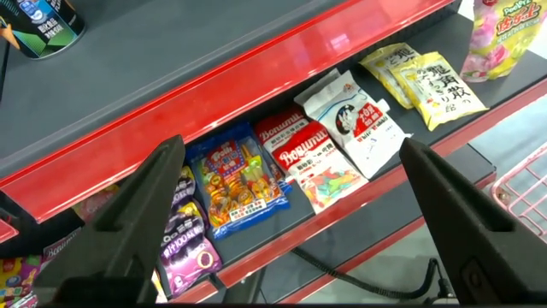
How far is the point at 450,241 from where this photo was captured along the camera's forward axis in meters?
0.092

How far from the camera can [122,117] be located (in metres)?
0.198

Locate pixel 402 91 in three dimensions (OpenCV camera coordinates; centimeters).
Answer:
(29.6, -16.2, 63.5)

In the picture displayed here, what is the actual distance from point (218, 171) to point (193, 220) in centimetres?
11.4

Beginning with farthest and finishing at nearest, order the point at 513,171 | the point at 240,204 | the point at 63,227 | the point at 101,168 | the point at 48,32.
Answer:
the point at 513,171 → the point at 63,227 → the point at 240,204 → the point at 48,32 → the point at 101,168

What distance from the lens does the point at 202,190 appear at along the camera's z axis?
60.2 centimetres

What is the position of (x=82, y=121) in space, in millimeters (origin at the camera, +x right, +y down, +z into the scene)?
(-137, -29, 197)

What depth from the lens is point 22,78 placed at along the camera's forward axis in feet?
0.850

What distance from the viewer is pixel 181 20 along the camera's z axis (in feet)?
0.799

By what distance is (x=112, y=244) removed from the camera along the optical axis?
0.245 feet

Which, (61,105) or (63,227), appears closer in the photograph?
(61,105)

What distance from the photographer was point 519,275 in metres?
0.066

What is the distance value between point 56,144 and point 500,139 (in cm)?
125.8

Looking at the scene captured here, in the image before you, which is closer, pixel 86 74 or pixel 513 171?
pixel 86 74

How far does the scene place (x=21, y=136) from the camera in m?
0.207

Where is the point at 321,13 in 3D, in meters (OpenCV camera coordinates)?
(0.036, -0.112, 0.206)

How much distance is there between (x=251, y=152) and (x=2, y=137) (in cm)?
43.4

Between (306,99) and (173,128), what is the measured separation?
49.0 cm

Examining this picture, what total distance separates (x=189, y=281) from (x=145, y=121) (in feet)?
1.379

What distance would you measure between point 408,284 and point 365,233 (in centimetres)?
21.9

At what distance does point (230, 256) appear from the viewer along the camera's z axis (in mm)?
543

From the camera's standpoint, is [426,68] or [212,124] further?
[426,68]

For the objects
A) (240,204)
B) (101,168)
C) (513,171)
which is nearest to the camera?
(101,168)
